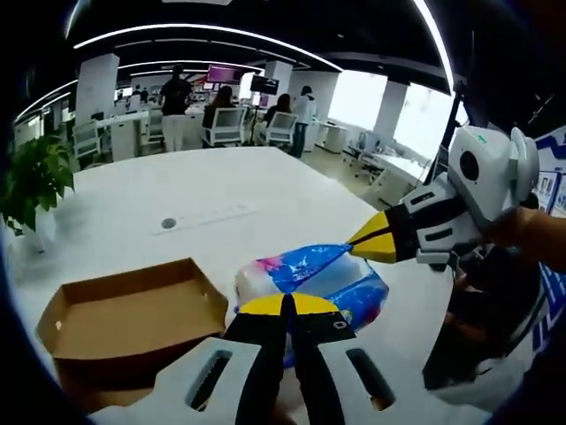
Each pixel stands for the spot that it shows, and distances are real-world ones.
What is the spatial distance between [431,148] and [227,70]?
4.57m

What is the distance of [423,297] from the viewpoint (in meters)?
0.34

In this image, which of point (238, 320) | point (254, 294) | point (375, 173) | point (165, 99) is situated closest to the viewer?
point (238, 320)

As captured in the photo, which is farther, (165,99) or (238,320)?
(165,99)

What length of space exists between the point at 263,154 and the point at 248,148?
13.0cm

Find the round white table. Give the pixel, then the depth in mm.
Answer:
(221,204), 510 mm

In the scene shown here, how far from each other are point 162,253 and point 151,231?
0.275 ft

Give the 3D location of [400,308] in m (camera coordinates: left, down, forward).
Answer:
(-0.243, 0.215, 0.317)

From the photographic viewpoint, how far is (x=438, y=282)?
0.40 metres

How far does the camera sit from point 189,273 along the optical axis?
0.904ft

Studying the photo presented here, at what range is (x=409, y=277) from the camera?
402 millimetres

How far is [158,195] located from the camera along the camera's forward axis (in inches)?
18.70

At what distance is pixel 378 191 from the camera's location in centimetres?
269.6

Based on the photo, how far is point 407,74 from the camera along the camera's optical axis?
2997mm

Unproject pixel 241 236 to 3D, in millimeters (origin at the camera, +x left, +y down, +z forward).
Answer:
(110, 61, 421)

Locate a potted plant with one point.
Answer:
(35, 177)

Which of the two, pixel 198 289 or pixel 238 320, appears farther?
pixel 198 289

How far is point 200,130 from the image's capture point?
2499 mm

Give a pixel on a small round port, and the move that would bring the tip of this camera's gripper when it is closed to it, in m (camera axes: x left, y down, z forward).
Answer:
[168, 223], offset (0.296, -0.018, 0.268)

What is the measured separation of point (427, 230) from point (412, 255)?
0.03 meters

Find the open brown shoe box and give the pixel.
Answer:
(133, 311)
